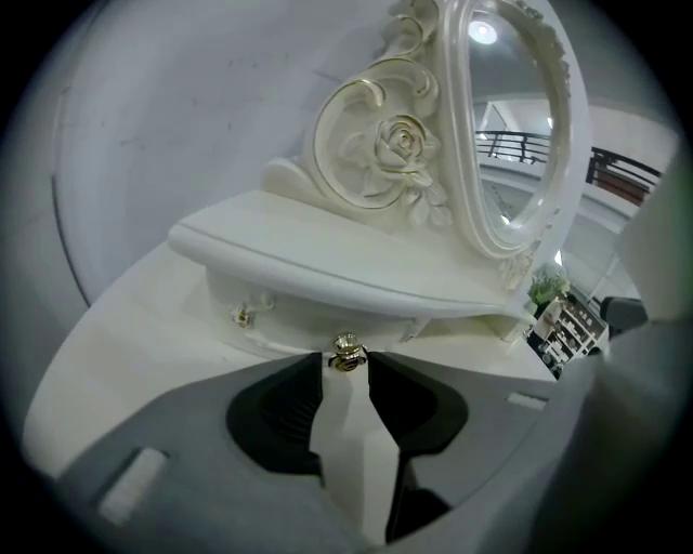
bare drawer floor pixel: No bare drawer floor in this image.
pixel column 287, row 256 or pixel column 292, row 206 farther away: Pixel column 292, row 206.
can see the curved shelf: Yep.
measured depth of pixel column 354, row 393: 123 mm.
